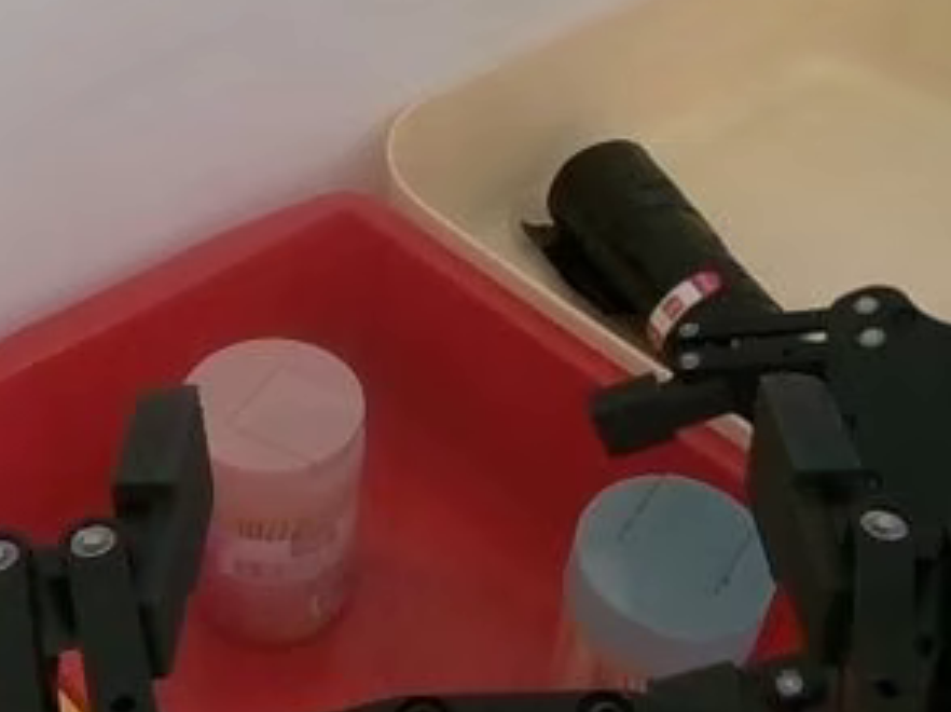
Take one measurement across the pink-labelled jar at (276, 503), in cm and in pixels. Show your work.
True size ≈ 9.1 cm
Opposite edges: (276, 341), (276, 642)
Size in the image = 642 - 341 = 301 px
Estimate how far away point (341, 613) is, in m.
0.395
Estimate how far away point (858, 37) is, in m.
0.684
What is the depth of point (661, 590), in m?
0.309
